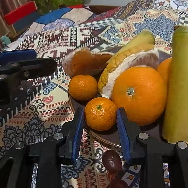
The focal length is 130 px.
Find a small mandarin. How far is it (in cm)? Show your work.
Location: (100, 113)
Endpoints: (99, 131), (101, 97)
Apparent size = √((101 − 99)² + (131 − 97)²) = 34 px
Physical size ≈ 3.3 cm
Distance from the camera = focal length × physical size / apparent size = 130 × 3.3 / 34 = 12.6 cm
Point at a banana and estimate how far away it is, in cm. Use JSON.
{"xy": [182, 84], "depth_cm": 9.5}
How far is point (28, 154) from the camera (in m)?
0.060
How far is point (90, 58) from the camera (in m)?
0.162
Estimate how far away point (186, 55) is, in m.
0.091
